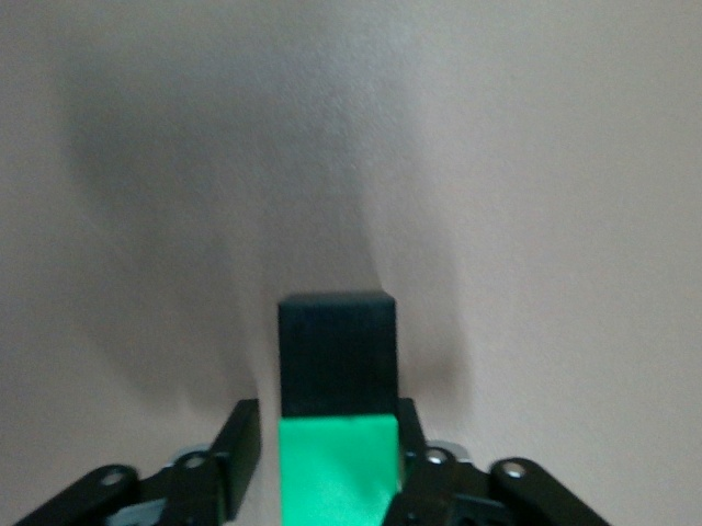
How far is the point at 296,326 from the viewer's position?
0.405 ft

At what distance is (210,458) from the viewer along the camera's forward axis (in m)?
0.116

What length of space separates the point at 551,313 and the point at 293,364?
10.3 cm

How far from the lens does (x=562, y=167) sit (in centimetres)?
16.7

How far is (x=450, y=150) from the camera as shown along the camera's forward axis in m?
0.166

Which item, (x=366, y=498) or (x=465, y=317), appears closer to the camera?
(x=366, y=498)

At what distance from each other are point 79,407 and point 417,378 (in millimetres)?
125

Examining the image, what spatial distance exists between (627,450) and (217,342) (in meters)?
0.161

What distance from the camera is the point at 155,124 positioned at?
0.163 meters

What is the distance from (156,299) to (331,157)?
8.6 cm

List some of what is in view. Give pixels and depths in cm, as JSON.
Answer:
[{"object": "green cube", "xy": [338, 469], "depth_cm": 12.0}]

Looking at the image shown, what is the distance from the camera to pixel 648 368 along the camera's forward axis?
162mm

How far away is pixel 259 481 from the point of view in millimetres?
160

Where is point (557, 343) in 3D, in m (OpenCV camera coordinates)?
(0.079, 0.031, 0.164)

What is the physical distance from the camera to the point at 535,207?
16.6 cm

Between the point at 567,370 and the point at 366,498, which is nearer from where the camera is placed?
the point at 366,498

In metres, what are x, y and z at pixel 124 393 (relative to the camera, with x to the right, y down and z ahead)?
(-0.084, 0.047, 0.154)
